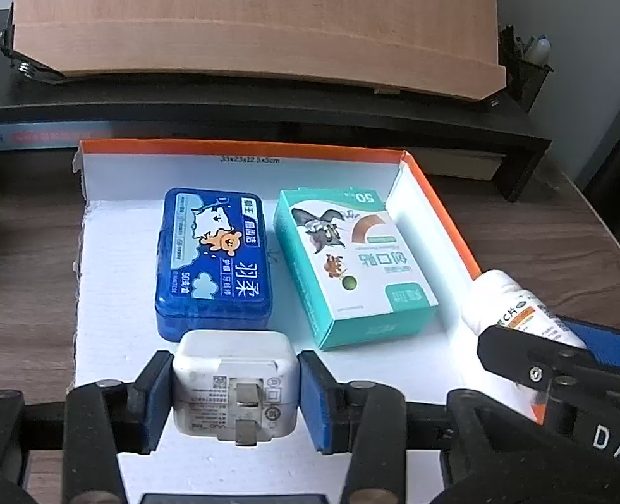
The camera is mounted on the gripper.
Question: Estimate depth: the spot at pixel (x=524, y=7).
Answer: 51.2 cm.

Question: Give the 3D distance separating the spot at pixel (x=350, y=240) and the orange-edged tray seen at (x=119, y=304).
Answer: 13.9 cm.

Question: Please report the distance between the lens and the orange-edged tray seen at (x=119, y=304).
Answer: 24.6 cm.

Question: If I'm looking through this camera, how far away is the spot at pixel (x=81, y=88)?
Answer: 25.3 cm.

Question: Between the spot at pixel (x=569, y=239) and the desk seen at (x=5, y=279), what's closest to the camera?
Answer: The desk seen at (x=5, y=279).

